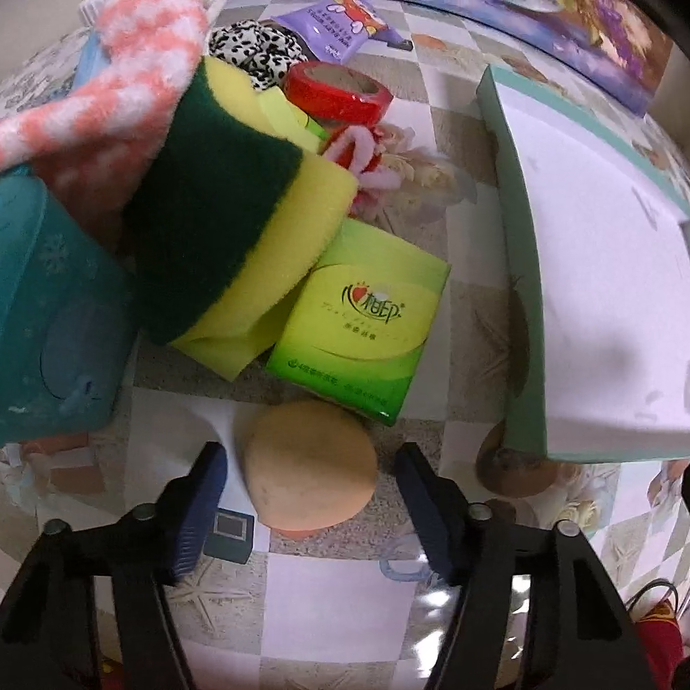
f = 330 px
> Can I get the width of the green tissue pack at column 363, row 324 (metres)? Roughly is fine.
A gripper closing on the green tissue pack at column 363, row 324 needs an opening of about 0.04 metres.
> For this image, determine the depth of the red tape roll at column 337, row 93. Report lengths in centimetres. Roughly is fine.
Relative to the camera, the red tape roll at column 337, row 93 sits at a depth of 11 centimetres.
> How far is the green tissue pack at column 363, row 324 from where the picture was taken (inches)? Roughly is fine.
Along the camera's viewing axis, the green tissue pack at column 363, row 324 is 4 inches out.
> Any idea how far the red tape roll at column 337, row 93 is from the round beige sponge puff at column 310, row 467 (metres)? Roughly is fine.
Taking depth into account, the red tape roll at column 337, row 93 and the round beige sponge puff at column 310, row 467 are 0.16 metres apart.
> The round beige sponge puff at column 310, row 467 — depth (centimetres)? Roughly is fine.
The round beige sponge puff at column 310, row 467 is at a depth of 11 centimetres.
